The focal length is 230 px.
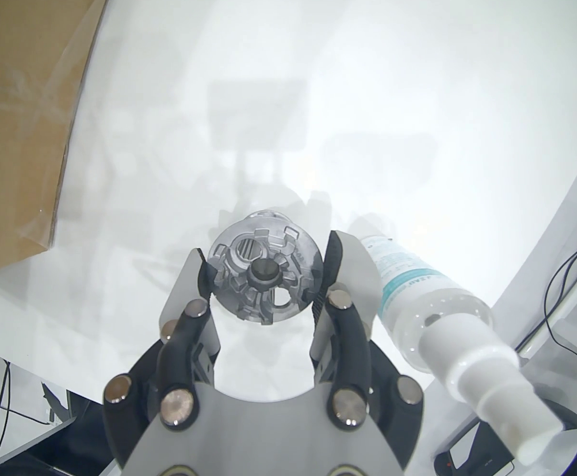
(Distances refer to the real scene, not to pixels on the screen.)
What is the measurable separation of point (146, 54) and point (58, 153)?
9.8 centimetres

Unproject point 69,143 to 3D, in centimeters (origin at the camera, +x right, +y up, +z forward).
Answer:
(-17.0, 7.3, 16.1)

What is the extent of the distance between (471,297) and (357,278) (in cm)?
4.6

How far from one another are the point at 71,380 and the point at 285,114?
35.4 cm

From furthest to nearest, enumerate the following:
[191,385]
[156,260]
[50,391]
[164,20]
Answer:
[50,391]
[156,260]
[164,20]
[191,385]

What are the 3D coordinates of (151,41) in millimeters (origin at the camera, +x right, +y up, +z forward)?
(-93, 133, 142)

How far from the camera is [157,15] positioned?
137 millimetres

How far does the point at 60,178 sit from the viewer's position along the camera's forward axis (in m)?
0.167

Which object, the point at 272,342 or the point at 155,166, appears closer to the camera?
the point at 155,166

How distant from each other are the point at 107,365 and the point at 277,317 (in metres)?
0.232

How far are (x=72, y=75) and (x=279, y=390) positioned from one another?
30.8cm

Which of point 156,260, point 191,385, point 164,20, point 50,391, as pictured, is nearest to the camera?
point 191,385

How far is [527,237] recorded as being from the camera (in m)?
0.177

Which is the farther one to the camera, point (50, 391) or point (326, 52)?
point (50, 391)

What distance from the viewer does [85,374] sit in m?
0.229

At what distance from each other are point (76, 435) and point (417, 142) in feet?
3.081

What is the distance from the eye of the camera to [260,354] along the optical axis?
213mm

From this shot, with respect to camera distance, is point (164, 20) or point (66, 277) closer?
point (164, 20)

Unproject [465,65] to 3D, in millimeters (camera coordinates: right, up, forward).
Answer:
(116, 113, 144)

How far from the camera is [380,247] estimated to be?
0.516 feet

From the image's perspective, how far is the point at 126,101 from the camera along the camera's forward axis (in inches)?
6.05

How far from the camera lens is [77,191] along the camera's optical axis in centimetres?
17.3

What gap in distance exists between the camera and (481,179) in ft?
0.543
